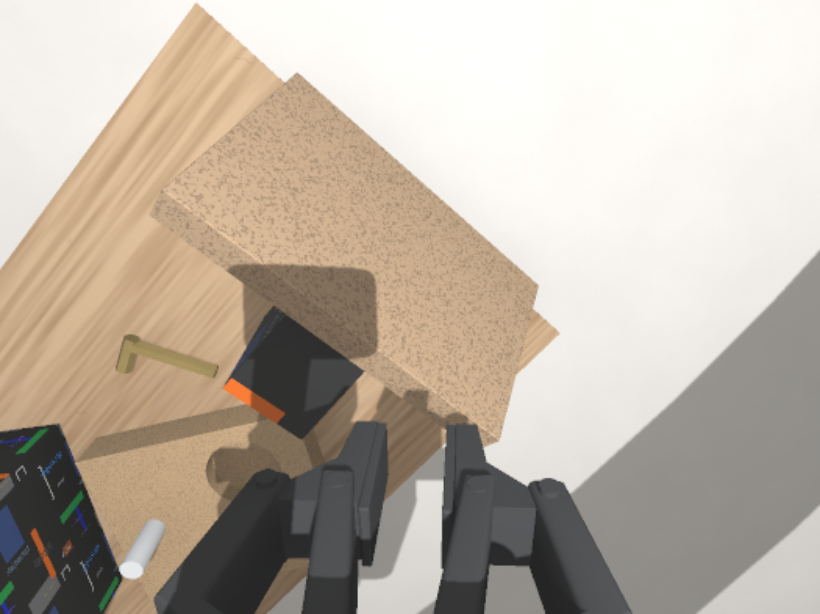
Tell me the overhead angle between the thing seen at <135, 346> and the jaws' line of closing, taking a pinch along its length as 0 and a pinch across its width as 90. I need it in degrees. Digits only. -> 22
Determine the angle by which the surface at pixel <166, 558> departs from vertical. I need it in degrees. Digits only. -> 90
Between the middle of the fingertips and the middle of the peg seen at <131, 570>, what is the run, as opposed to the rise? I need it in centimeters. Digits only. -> 21.9
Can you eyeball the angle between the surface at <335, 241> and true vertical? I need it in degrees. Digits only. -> 31
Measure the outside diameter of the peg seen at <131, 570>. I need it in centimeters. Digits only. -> 1.2
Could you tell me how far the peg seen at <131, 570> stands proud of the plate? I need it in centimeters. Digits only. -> 3.2
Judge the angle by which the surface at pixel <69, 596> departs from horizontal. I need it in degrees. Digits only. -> 90
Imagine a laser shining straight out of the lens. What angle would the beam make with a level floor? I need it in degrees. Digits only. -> 69
